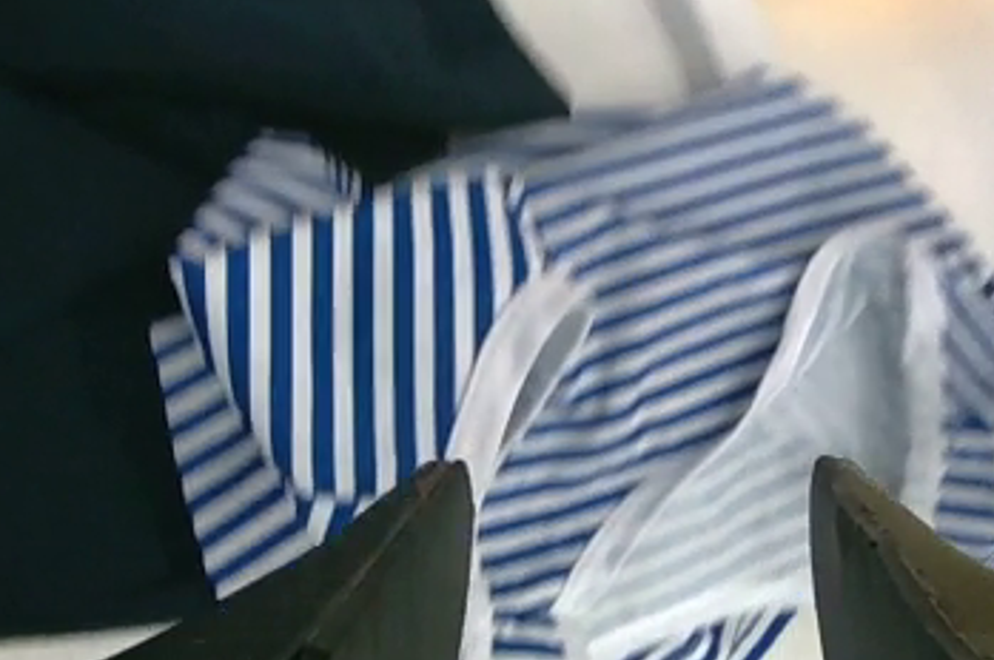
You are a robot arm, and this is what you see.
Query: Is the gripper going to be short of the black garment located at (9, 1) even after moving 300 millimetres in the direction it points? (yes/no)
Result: No
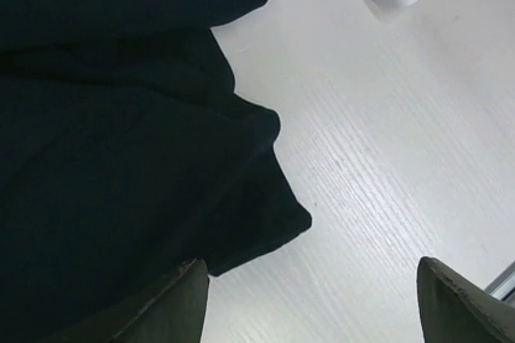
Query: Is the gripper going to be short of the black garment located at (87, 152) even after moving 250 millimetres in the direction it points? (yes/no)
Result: No
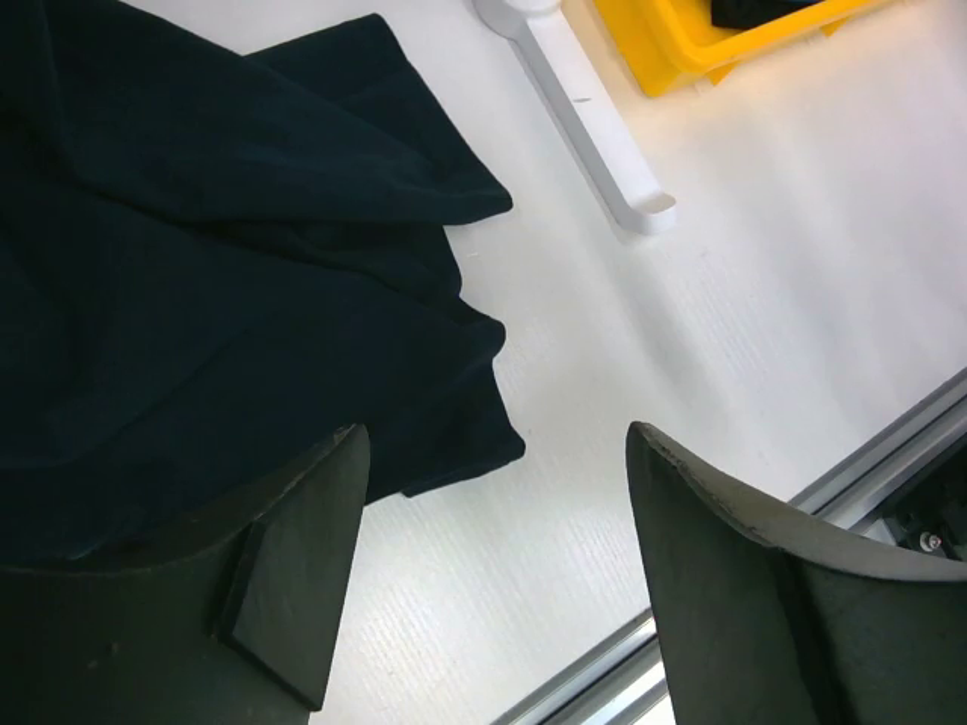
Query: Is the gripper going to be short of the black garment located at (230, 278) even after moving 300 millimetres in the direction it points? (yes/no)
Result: No
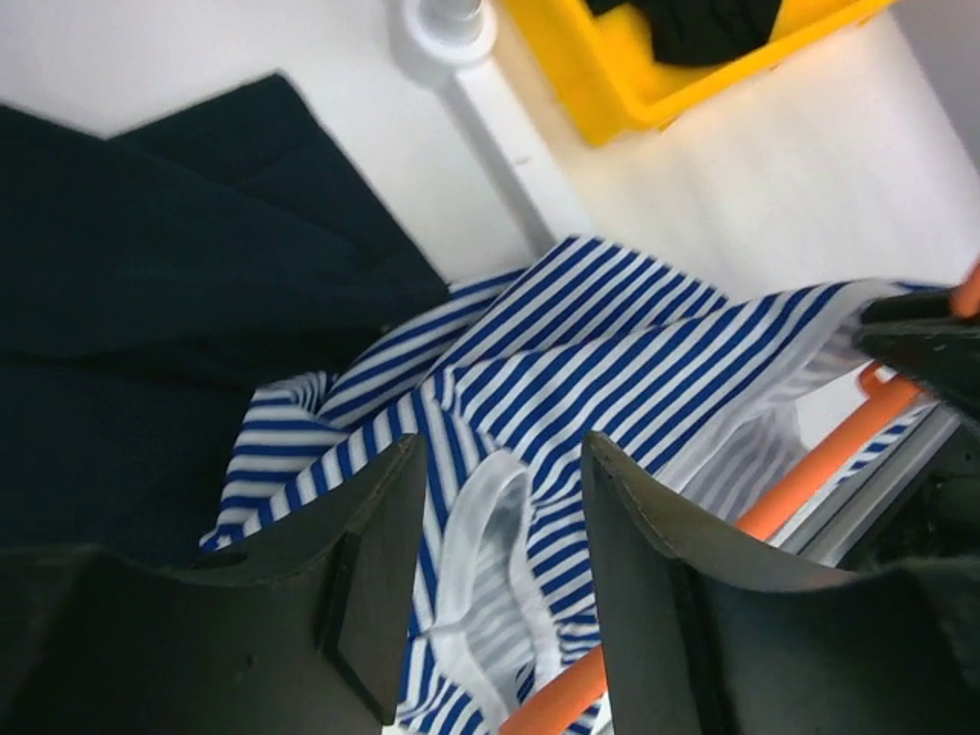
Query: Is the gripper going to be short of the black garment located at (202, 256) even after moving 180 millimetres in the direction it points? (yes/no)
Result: No
